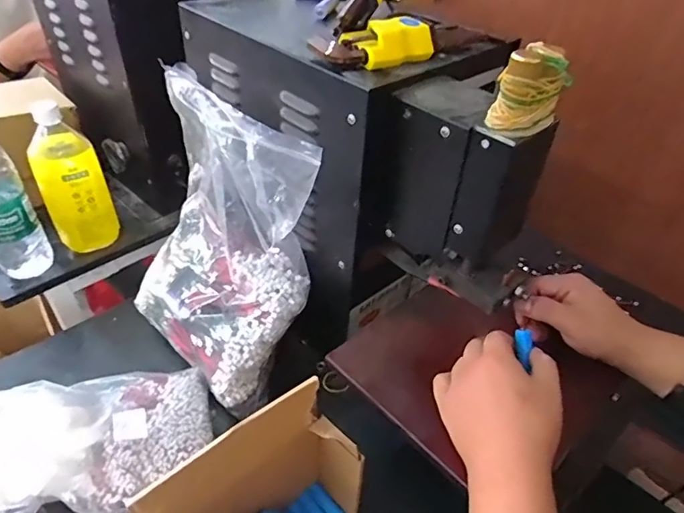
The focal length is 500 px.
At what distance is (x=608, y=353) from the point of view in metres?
0.462

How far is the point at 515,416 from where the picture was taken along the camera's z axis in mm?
386

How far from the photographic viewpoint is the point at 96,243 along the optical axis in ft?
2.386

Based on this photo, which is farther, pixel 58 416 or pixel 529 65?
pixel 58 416

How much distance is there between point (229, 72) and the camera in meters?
0.530

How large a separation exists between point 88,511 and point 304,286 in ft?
0.993

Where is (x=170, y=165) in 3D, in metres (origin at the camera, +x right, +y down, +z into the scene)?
(-0.273, -0.145, 0.788)

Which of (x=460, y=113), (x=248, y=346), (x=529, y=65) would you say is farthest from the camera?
(x=248, y=346)

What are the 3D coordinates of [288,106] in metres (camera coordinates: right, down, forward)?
(-0.051, -0.144, 0.476)

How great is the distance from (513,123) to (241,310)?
0.348 metres

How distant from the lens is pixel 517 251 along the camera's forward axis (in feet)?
2.737

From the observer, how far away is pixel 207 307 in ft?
1.886

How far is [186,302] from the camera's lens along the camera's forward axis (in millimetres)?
586

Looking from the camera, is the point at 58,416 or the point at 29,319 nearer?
the point at 58,416

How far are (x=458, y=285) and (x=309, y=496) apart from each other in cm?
25.1

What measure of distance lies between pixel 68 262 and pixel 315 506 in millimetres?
507

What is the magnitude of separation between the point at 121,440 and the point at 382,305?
0.326m

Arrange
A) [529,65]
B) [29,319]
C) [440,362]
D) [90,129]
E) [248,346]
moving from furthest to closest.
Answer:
[29,319] → [90,129] → [248,346] → [440,362] → [529,65]

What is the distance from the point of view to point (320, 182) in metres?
0.496

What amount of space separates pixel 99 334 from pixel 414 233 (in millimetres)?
455

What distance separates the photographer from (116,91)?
0.710 m

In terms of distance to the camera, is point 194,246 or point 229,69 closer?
point 229,69

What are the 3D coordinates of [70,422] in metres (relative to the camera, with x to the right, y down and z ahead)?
(-0.283, 0.173, 0.517)
